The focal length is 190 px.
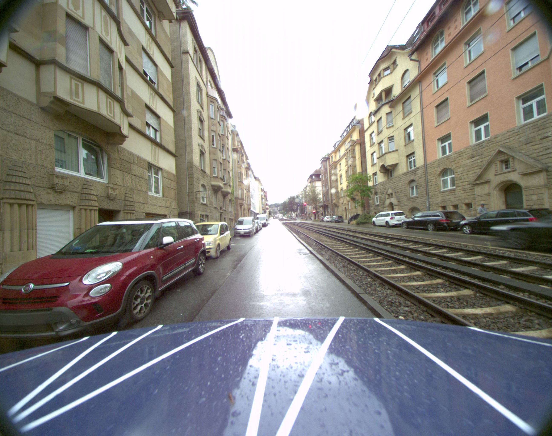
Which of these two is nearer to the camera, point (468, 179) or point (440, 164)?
point (468, 179)

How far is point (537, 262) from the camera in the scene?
552 cm

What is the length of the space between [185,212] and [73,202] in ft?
31.9

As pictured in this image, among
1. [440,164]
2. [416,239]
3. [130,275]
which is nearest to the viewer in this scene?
[130,275]

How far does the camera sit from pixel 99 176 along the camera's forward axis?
8.16 meters

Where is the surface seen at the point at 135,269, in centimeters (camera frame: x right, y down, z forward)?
(-226, 79, 310)

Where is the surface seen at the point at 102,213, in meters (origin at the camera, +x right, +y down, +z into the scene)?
(-7.22, -0.28, 8.00)

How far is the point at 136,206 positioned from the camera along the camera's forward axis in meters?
9.52

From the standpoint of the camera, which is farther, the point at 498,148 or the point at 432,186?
the point at 432,186

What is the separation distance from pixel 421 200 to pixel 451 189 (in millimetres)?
3522

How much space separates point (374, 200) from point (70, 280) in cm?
3506

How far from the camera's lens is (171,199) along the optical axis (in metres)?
12.7

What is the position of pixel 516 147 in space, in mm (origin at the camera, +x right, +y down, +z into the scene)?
(15904, -4840, 12877)

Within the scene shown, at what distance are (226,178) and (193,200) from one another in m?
9.62

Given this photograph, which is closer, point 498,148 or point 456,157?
point 498,148

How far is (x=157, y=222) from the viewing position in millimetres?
11456

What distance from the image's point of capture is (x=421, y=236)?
1273 centimetres

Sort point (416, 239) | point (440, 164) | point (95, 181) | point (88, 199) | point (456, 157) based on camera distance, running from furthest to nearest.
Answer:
point (440, 164) > point (456, 157) > point (416, 239) > point (95, 181) > point (88, 199)

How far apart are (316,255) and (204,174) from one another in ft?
49.1

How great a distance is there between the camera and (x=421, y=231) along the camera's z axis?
51.9ft

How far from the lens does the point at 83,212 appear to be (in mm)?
6746

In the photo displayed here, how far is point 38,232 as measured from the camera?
569 cm

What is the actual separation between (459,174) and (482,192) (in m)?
2.72
